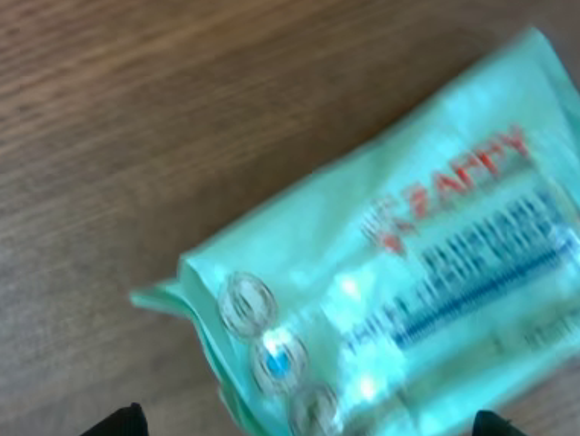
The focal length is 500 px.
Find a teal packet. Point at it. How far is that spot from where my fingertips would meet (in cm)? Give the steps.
Where the fingertips would meet: at (306, 433), depth ≈ 9.5 cm
Teal packet: at (455, 259), depth ≈ 11.9 cm
Ahead = object depth - fingertip depth = 11.9 - 9.5 = 2.4 cm
Right of the fingertips ≈ 3.6 cm
Down from the fingertips ≈ -3.3 cm
Total distance = sqrt(ahead^2 + right^2 + down^2) = sqrt(2.4^2 + 3.6^2 + (-3.3)^2) = 5.4 cm
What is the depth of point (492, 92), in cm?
12.1
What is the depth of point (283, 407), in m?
0.12
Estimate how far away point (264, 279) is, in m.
0.12
